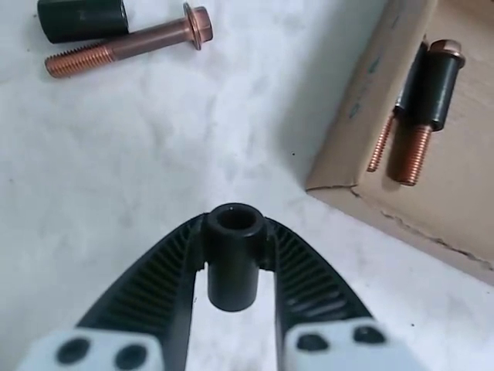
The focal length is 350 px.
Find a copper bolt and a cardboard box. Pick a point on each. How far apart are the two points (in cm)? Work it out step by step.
Copper bolt: at (194, 27), depth ≈ 15.1 cm
Cardboard box: at (443, 216), depth ≈ 17.2 cm
Gap in the image plane ≈ 14.5 cm
Depth gap = 17.2 − 15.1 = 2.1 cm
Straight-line distance = √(gap in the image plane² + depth gap²) = √(14.5² + 2.1²) = 14.7 cm
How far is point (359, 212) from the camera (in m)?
0.150
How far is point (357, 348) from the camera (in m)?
0.075
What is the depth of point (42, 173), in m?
0.150
